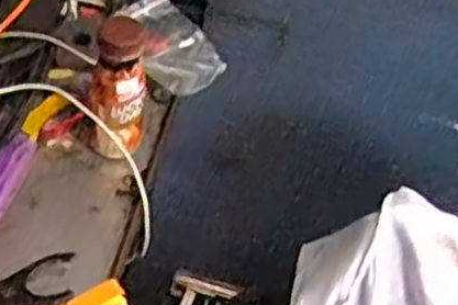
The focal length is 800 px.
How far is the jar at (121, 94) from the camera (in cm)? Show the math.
Endpoints: (129, 16), (108, 158)
Real size ~ 13.3 cm
Size in pixels = sqrt((129 - 108)**2 + (158 - 16)**2) = 144 px
Distance = focal length * real size / size in pixels = 800 * 13.3 / 144 = 73.9 cm
